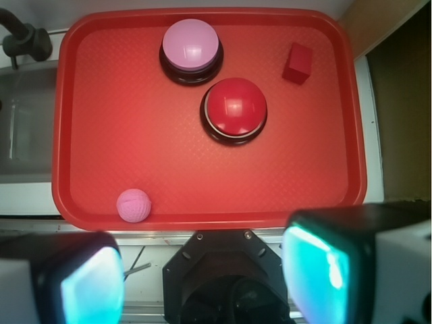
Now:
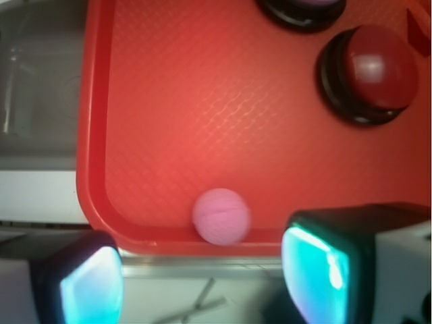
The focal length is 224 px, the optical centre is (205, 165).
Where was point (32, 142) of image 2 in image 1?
[27, 165]
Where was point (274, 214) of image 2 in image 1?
[174, 204]
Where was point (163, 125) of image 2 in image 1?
[104, 151]
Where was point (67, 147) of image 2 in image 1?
[47, 167]
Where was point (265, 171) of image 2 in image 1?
[167, 177]
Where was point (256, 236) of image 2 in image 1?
[160, 218]
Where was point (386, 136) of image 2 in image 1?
[250, 150]
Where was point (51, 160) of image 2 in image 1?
[38, 176]
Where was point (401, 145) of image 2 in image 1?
[263, 155]
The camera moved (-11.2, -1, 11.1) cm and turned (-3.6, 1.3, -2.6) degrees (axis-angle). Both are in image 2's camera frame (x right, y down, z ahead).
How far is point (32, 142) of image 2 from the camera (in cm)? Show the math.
Match in image 1: (27, 165)
Lens distortion: too large to triangulate
Depth by eye ≈ 19.8 cm
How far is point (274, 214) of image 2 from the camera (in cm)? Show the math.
Match in image 1: (174, 204)
Lens distortion: small
Without the rotation = (174, 204) rotated by (3.6, -1.3, 2.6) degrees = (168, 188)
Disparity in x = 168 - 274 = -106 px
Pixels from centre = 168 - 205 = -37 px
Depth = (focal length · move right - pixels from centre · move ahead) / disparity = (224 · (-11.2) - (-37) · 11.1) / (-106) = (-2508.8 - (-410.7)) / (-106) = -2098.1 / (-106) = 19.8 cm
